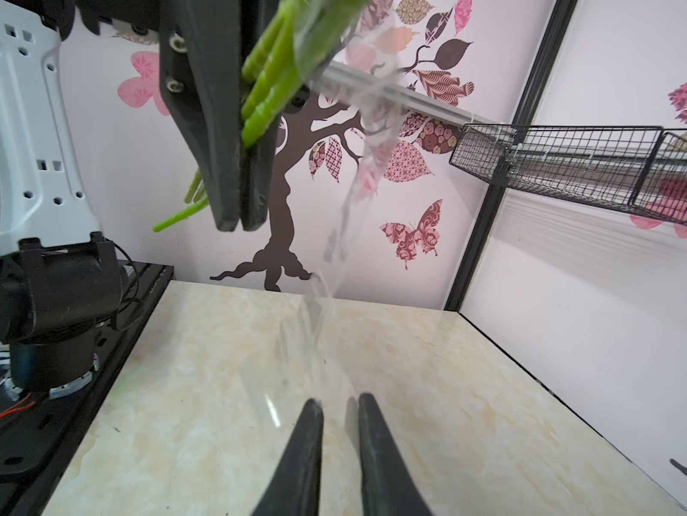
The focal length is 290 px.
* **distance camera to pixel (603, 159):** 52.6 cm.
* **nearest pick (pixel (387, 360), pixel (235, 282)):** Pixel (387, 360).
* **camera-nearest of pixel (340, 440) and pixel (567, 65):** Pixel (340, 440).
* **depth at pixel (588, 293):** 56.7 cm.
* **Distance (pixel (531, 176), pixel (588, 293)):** 27.7 cm.
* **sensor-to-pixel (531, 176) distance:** 69.2 cm.
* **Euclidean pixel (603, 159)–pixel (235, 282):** 77.7 cm.
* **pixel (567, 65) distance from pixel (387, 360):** 72.7 cm.
